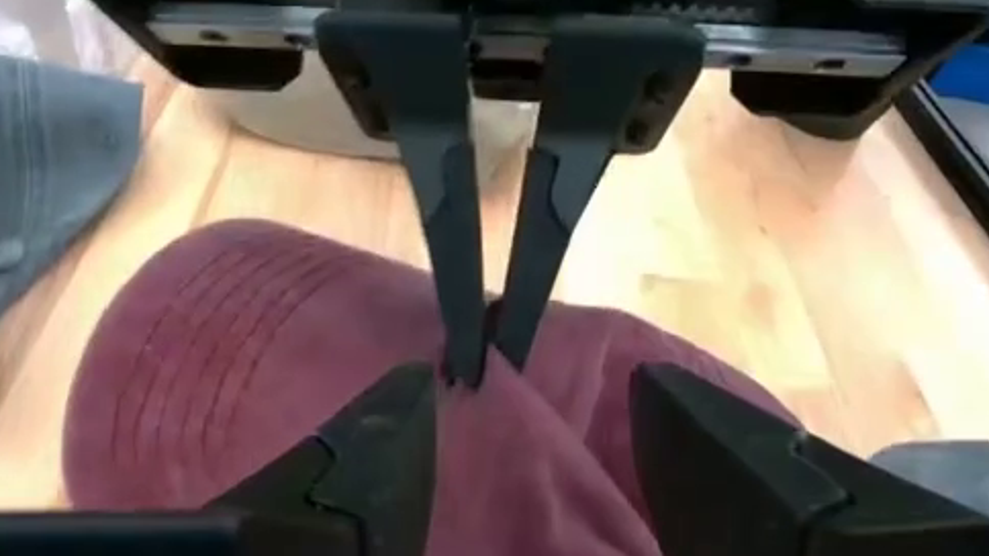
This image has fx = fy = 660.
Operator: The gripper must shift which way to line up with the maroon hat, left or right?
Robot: Left
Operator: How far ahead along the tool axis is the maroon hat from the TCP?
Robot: 42 mm
